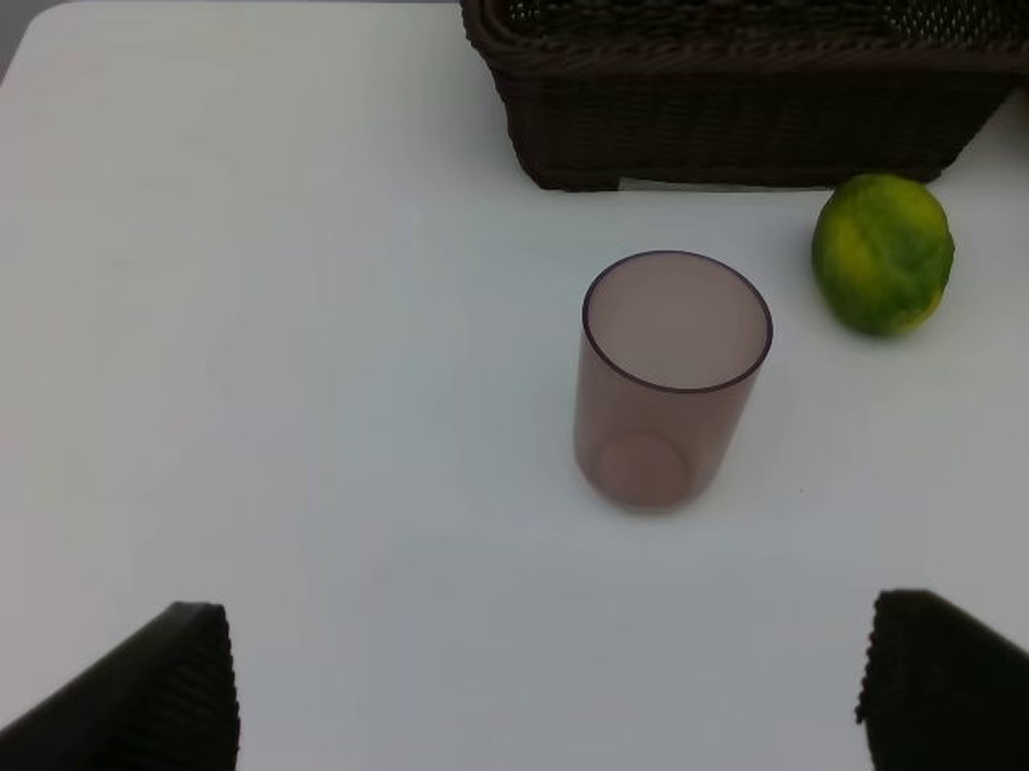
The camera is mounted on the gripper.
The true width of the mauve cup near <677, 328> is 6.2 cm.
